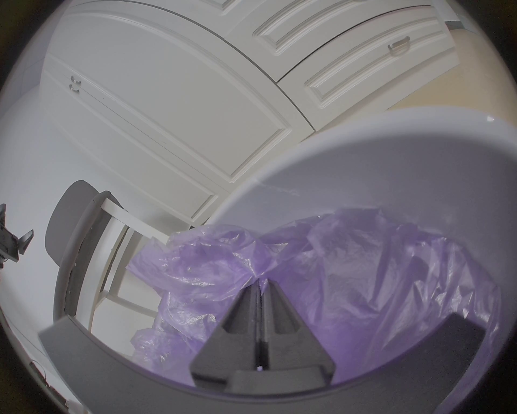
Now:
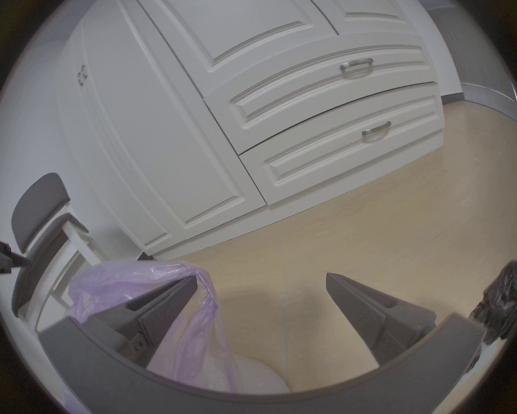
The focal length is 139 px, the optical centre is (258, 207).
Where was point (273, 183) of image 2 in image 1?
[318, 105]
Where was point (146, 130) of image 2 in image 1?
[168, 91]
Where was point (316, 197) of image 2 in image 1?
[361, 115]
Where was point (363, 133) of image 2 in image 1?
[389, 46]
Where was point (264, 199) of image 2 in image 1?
[311, 125]
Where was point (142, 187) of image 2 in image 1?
[177, 153]
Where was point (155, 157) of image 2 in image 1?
[185, 115]
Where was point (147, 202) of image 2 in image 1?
[186, 168]
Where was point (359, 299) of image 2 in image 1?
on the gripper
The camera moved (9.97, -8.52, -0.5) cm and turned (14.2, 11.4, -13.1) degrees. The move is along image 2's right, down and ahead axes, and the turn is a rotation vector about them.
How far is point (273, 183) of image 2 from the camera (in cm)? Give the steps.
Same point in image 1: (318, 105)
Lens distortion: too large to triangulate
Estimated depth ~ 40.9 cm
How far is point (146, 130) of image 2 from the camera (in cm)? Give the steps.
Same point in image 1: (168, 91)
Lens distortion: too large to triangulate
Estimated depth ~ 33.1 cm
